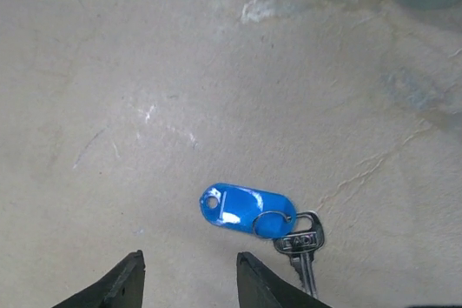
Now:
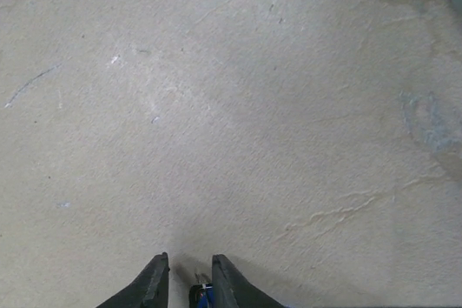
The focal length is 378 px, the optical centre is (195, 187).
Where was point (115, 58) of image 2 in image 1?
[152, 107]
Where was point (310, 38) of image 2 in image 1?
[298, 53]
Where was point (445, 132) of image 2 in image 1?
[422, 94]
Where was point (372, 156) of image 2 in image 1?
[372, 127]
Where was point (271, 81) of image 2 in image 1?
[277, 92]
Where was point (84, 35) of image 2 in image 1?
[123, 96]
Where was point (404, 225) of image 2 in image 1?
[412, 173]
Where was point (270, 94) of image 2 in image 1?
[279, 102]
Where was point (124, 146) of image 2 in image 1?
[176, 173]
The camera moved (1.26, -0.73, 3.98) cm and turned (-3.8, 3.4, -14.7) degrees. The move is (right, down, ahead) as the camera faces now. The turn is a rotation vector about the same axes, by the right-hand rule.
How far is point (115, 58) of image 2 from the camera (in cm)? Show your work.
In image 1: (152, 107)
Lens distortion: small
Without the rotation = (152, 107) rotated by (3.8, -3.4, 14.7) degrees = (154, 69)
Parallax in x = 154 - 115 = 39 px
Pixels from centre = 154 - 195 = -41 px
Depth = (focal length * move right - pixels from centre * move ahead) / parallax = (378 * 1.26 - (-41) * 3.98) / 39 = (476.28 - (-163.18)) / 39 = 639.46 / 39 = 16.4 cm
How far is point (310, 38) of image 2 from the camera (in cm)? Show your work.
In image 1: (298, 53)
Lens distortion: small
Without the rotation = (298, 53) rotated by (3.8, -3.4, 14.7) degrees = (310, 55)
Parallax in y = 55 - 38 = 17 px
Pixels from centre = 55 - 187 = -132 px
Depth = (focal length * move down - pixels from centre * move ahead) / parallax = (378 * (-0.73) - (-132) * 3.98) / 17 = (-275.94 - (-525.36)) / 17 = 249.42 / 17 = 14.7 cm
